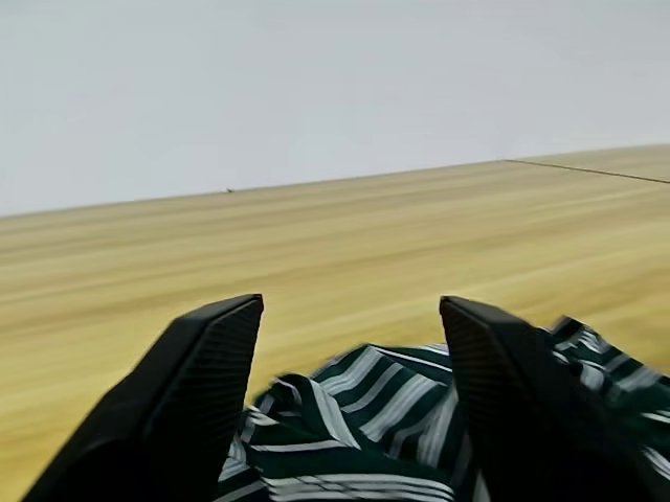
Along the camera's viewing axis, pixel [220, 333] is 72 mm out.
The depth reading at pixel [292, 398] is 175 mm.
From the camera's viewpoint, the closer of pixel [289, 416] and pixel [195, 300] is pixel [289, 416].
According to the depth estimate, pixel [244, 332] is 86 mm from the camera.
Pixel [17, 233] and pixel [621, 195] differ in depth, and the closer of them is pixel [17, 233].
